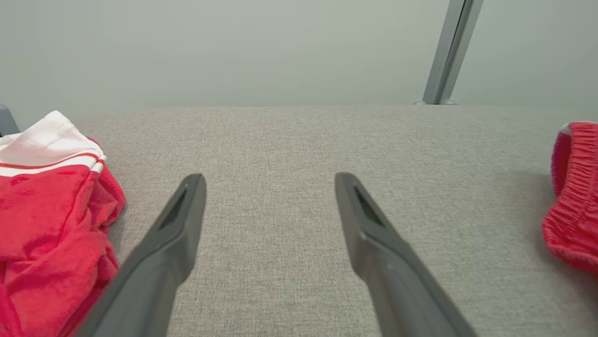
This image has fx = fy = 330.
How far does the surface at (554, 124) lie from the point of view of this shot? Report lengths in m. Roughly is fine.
About 0.39 m.
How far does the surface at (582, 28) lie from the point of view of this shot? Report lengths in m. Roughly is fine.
About 0.67 m.
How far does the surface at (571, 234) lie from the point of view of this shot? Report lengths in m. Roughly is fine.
About 0.21 m.
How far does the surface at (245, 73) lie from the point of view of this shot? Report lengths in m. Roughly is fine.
About 0.67 m.
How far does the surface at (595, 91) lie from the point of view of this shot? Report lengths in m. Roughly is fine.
About 0.75 m.
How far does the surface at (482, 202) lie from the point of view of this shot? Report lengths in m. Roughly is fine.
About 0.26 m.
